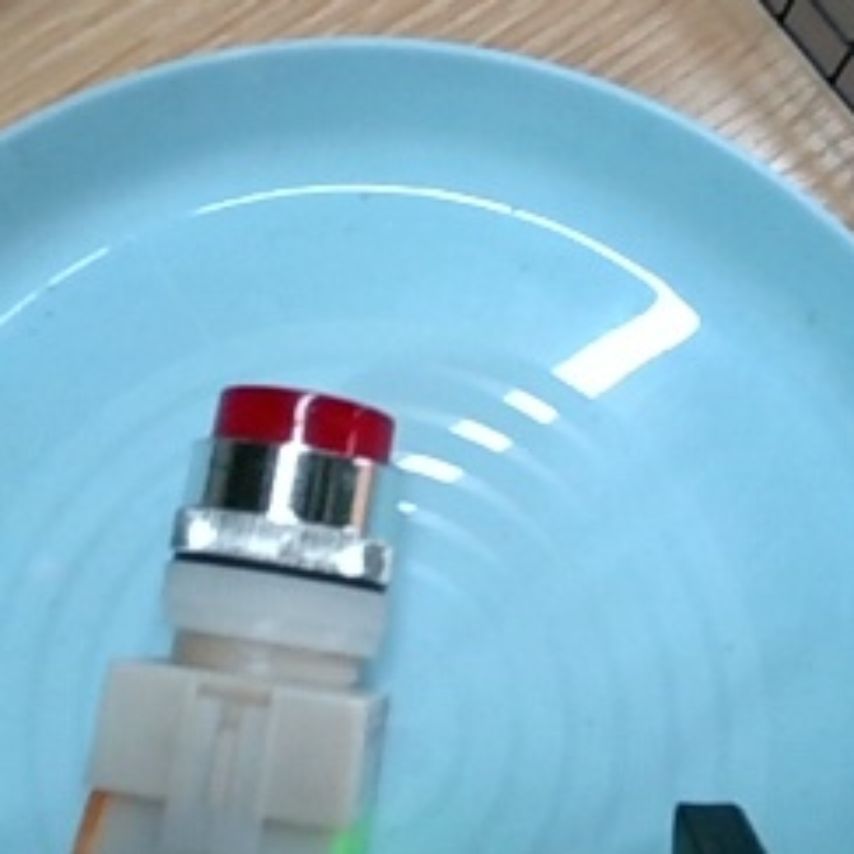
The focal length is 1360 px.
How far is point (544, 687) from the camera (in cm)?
18.5
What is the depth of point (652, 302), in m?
0.194
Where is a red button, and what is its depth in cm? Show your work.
Position in the image: (250, 411)
Edges: (217, 407), (393, 435)
Apparent span = sqrt((393 - 217)^2 + (435 - 407)^2) = 178 px
True span: about 2.3 cm
Depth = focal length * true span / apparent span = 1360 * 2.3 / 178 = 17.6 cm
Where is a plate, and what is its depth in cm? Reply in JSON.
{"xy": [733, 551], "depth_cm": 18.8}
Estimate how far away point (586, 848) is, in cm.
18.1
